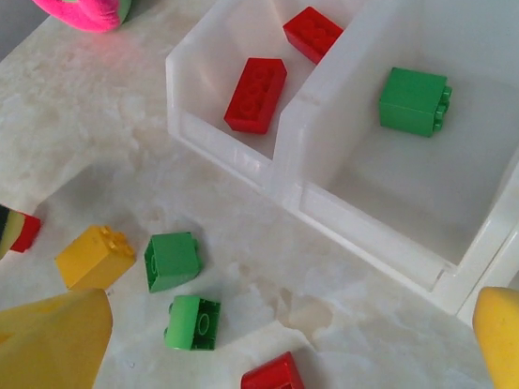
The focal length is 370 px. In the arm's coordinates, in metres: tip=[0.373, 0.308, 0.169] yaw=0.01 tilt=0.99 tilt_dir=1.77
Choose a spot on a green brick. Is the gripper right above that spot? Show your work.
Green brick: at (415, 98)
Where the gripper would land: (363, 345)
Error right in the image ≈ 0.053 m
Error up in the image ≈ 0.145 m
Image right, in the arm's axes = (cos(yaw), sin(yaw)) = (cos(0.01), sin(0.01)) = (1.000, 0.010)
Image up, in the arm's axes = (-sin(yaw), cos(yaw)) = (-0.010, 1.000)
Move = error right · image right + error up · image up = 0.053 · (1.000, 0.010) + 0.145 · (-0.010, 1.000) = (0.052, 0.146) m
New position = tip + move = (0.373, 0.308) + (0.052, 0.146) = (0.425, 0.454) m
Distance to move = √(0.052² + 0.146²) = 0.155 m
Lined up (within 0.02 m)? 0.155 ≥ 0.02, so no
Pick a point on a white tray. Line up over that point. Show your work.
White tray: at (427, 208)
Where the gripper would land: (363, 345)
Error right in the image ≈ 0.051 m
Error up in the image ≈ 0.080 m
Image right, in the arm's axes = (cos(yaw), sin(yaw)) = (cos(0.01), sin(0.01)) = (1.000, 0.010)
Image up, in the arm's axes = (-sin(yaw), cos(yaw)) = (-0.010, 1.000)
Move = error right · image right + error up · image up = 0.051 · (1.000, 0.010) + 0.080 · (-0.010, 1.000) = (0.050, 0.081) m
New position = tip + move = (0.373, 0.308) + (0.050, 0.081) = (0.423, 0.389) m
Distance to move = √(0.050² + 0.081²) = 0.095 m
Lined up to begin with (within 0.02 m)? 0.095 ≥ 0.02, so no
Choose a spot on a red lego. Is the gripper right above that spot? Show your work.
Red lego: at (256, 96)
Where the gripper would land: (363, 345)
Error right in the image ≈ -0.064 m
Error up in the image ≈ 0.184 m
Image right, in the arm's axes = (cos(yaw), sin(yaw)) = (cos(0.01), sin(0.01)) = (1.000, 0.010)
Image up, in the arm's axes = (-sin(yaw), cos(yaw)) = (-0.010, 1.000)
Move = error right · image right + error up · image up = -0.064 · (1.000, 0.010) + 0.184 · (-0.010, 1.000) = (-0.066, 0.183) m
New position = tip + move = (0.373, 0.308) + (-0.066, 0.183) = (0.307, 0.491) m
Distance to move = √((-0.066)² + 0.183²) = 0.195 m
Lined up (within 0.02 m)? 0.195 ≥ 0.02, so no
